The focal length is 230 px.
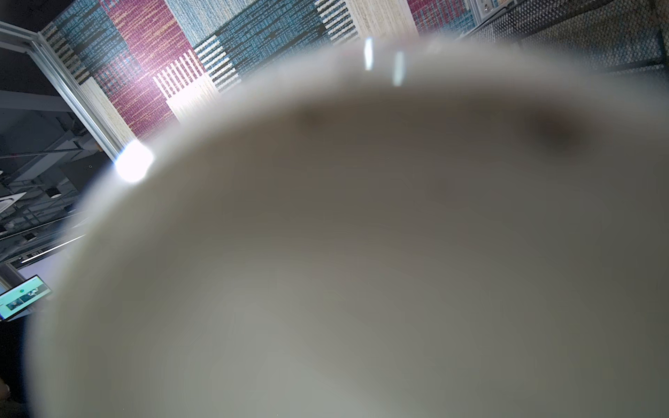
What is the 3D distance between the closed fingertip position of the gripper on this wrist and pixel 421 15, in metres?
0.764

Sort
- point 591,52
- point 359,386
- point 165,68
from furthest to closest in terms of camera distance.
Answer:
point 165,68 > point 591,52 > point 359,386

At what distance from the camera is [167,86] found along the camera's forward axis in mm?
638

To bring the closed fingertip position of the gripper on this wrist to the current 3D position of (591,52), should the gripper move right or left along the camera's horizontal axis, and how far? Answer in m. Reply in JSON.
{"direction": "right", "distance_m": 0.488}

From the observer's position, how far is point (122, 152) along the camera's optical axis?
0.668 m

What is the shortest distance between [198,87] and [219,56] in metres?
0.098

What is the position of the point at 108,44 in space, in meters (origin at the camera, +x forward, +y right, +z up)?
(0.606, -0.574, 0.390)

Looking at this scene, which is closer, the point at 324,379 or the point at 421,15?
the point at 324,379

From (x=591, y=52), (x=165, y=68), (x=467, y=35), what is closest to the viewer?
(x=591, y=52)

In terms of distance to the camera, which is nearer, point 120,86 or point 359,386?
point 359,386

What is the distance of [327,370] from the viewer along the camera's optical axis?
0.057 meters

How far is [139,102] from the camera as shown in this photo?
647 millimetres

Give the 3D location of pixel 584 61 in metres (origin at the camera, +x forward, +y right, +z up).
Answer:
(0.453, 0.490, 0.261)

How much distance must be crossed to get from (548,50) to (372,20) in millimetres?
395

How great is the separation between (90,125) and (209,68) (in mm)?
354

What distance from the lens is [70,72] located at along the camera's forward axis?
2.036 feet

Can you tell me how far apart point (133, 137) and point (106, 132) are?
61 mm

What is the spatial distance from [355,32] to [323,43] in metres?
0.090

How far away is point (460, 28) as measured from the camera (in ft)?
2.032

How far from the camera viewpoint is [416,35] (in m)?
0.624

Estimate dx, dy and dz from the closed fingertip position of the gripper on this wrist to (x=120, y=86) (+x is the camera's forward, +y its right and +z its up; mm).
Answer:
(540, -568, 353)

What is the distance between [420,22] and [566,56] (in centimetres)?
32.3

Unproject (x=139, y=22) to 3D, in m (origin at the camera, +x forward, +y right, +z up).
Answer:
(0.594, -0.483, 0.436)

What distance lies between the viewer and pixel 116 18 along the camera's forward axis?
1.938 feet

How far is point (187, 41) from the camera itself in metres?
0.610

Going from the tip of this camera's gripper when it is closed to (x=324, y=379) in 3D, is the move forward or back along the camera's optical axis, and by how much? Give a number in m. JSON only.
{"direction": "back", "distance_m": 0.037}

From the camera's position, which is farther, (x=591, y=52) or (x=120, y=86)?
(x=120, y=86)
